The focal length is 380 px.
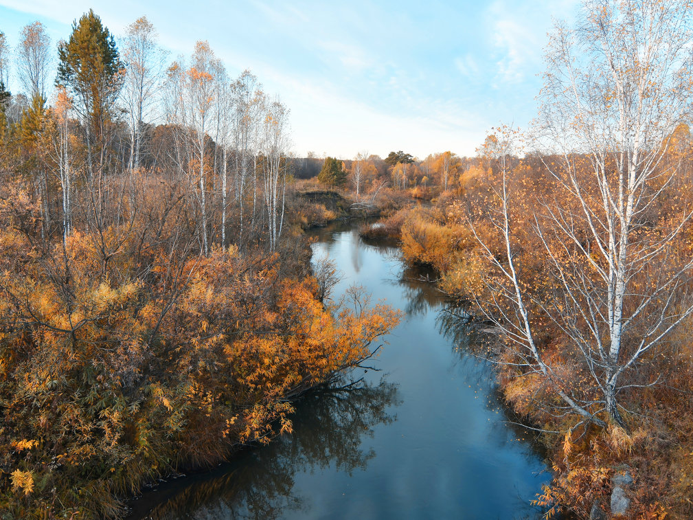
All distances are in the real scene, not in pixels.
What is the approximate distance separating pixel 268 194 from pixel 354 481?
17819mm

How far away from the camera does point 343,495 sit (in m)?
8.33

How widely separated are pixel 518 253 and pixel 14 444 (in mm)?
15368

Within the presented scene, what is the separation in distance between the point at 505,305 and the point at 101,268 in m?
13.2

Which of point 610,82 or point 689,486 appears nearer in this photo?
point 689,486

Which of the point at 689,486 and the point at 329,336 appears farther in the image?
the point at 329,336

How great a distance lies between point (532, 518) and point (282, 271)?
12.1m

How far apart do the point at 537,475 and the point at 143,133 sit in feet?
63.3

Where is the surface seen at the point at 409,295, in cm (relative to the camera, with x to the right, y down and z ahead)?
(344, 196, 2095)

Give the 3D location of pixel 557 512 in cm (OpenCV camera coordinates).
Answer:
(419, 504, 773)

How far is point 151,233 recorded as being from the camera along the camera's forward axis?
12716 mm

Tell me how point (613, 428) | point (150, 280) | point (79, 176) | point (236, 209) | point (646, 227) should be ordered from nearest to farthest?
point (613, 428), point (646, 227), point (150, 280), point (79, 176), point (236, 209)

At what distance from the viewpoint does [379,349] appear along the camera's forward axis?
14.6 meters

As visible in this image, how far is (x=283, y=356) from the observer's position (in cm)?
982

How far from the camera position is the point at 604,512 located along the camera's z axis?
7008 mm

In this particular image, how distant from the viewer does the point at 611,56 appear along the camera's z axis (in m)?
7.45

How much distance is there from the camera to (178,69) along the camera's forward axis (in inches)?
618

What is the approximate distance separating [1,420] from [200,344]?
3533 mm

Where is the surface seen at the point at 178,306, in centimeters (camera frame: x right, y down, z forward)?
(-387, 106, 853)

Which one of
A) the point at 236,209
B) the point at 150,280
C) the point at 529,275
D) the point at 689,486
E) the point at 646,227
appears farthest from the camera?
the point at 236,209

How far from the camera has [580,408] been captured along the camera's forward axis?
7.82 metres

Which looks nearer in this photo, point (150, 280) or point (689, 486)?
point (689, 486)

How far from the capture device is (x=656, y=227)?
33.7 ft
